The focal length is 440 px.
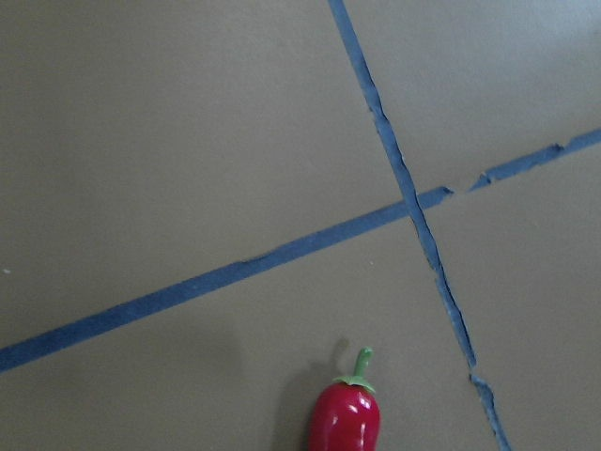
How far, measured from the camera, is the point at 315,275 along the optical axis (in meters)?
0.24

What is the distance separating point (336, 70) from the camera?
0.26 metres

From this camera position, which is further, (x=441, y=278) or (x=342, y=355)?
(x=441, y=278)

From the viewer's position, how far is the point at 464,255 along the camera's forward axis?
26.9cm

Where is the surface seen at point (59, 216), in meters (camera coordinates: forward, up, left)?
(0.207, 0.005, 0.115)

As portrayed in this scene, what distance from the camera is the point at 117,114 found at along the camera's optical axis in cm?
22.1

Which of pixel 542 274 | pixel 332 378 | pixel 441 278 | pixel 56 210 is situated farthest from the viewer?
pixel 542 274

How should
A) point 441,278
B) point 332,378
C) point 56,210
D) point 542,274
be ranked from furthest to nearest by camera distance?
point 542,274
point 441,278
point 332,378
point 56,210

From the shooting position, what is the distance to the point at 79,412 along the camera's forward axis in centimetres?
19.9

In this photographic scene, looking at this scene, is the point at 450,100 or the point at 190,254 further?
the point at 450,100

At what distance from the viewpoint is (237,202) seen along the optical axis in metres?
0.23

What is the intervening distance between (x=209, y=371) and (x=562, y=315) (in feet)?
0.74

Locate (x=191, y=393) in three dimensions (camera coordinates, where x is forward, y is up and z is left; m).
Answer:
(0.214, -0.081, 0.054)

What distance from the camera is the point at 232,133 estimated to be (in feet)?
0.78

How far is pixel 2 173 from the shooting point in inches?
8.00

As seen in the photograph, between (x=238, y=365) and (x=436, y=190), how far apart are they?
155 mm

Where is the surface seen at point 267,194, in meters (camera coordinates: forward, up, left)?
(0.238, 0.019, 0.018)

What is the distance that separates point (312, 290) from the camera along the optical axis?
0.782ft

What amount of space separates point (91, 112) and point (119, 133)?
0.66 inches

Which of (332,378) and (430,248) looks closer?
(332,378)

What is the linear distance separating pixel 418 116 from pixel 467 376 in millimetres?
159

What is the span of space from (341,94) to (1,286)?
7.90 inches

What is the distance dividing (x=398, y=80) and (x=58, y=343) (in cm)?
23.5
